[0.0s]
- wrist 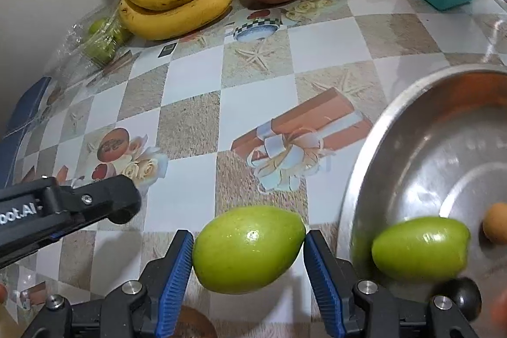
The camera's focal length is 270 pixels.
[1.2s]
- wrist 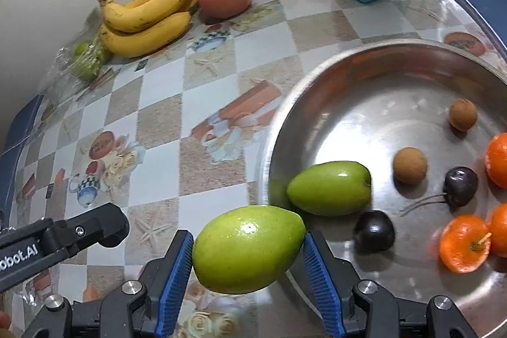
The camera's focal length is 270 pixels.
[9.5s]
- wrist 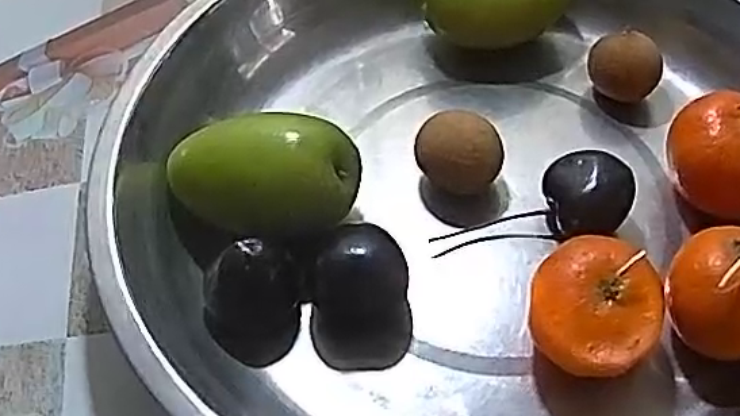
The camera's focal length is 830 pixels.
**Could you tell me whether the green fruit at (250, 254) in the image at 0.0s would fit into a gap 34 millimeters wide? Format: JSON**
{"result": false}

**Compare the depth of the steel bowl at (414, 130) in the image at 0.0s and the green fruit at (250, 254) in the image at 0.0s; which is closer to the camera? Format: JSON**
{"result": "green fruit"}

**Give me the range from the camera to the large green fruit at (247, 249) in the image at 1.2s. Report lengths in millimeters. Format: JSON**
{"result_mm": 105}

